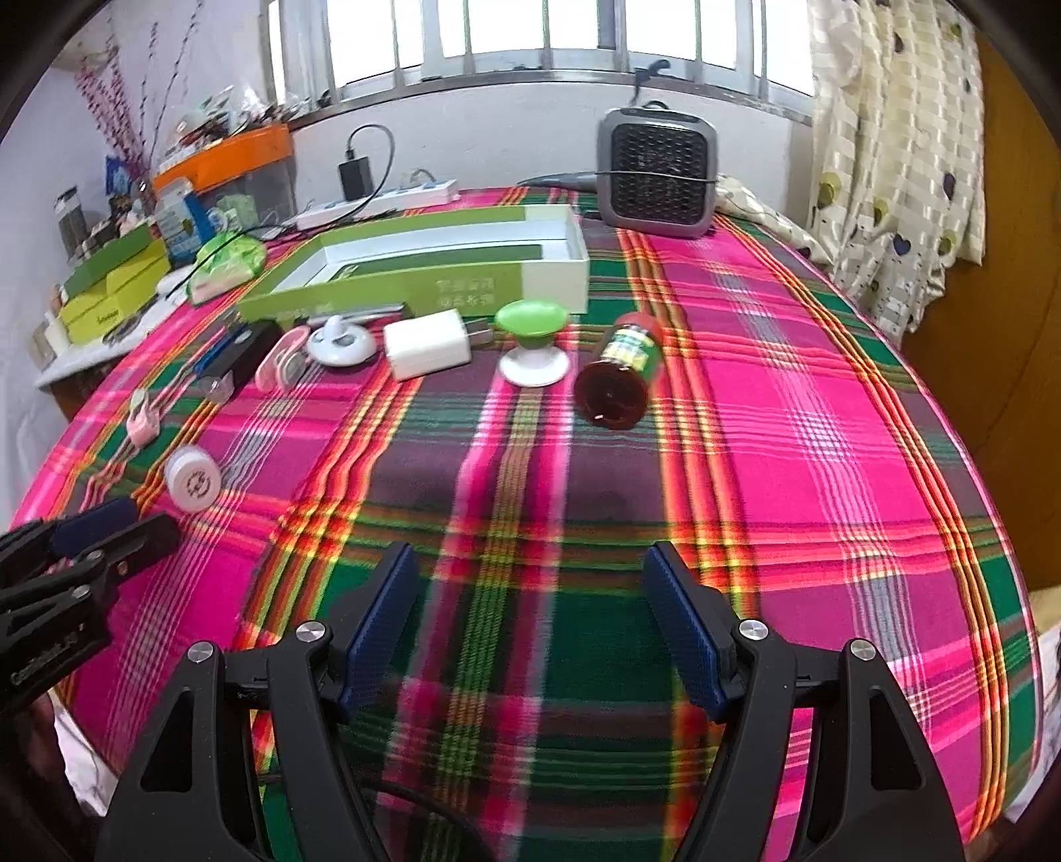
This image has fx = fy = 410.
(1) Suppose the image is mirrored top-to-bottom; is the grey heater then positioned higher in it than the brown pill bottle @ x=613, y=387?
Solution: no
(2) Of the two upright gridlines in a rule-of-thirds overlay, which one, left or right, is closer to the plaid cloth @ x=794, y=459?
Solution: right
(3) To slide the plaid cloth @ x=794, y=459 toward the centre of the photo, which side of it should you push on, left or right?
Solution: right
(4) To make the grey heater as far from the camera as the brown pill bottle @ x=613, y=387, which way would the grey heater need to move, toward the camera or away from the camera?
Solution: toward the camera
